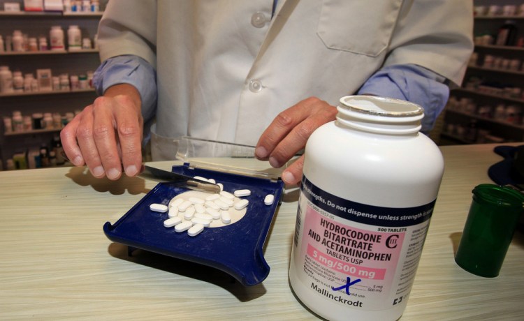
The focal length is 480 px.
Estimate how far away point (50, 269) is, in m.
0.423
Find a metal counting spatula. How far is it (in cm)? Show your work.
Pixel: (177, 179)
Edges: (141, 171), (219, 190)
Apparent size = sqrt((219 - 141)^2 + (190 - 171)^2) = 80 px
Actual size ≈ 8.9 cm
Distance = focal length * actual size / apparent size = 480 * 8.9 / 80 = 53.4 cm
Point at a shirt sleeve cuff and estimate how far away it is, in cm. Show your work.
Pixel: (411, 89)
Edges: (372, 75), (446, 102)
Apparent size = sqrt((446 - 372)^2 + (102 - 75)^2) = 79 px
Actual size ≈ 10.8 cm
Distance = focal length * actual size / apparent size = 480 * 10.8 / 79 = 65.6 cm
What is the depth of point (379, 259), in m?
0.349
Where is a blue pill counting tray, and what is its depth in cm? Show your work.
Pixel: (209, 241)
Edges: (105, 225), (268, 227)
Apparent size = sqrt((268 - 105)^2 + (227 - 225)^2) = 163 px
Actual size ≈ 14.7 cm
Distance = focal length * actual size / apparent size = 480 * 14.7 / 163 = 43.3 cm
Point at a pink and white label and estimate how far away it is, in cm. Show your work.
Pixel: (358, 258)
Edges: (296, 244), (413, 272)
Apparent size = sqrt((413 - 296)^2 + (272 - 244)^2) = 120 px
Actual size ≈ 8.9 cm
Distance = focal length * actual size / apparent size = 480 * 8.9 / 120 = 35.6 cm
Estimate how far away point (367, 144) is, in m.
0.338
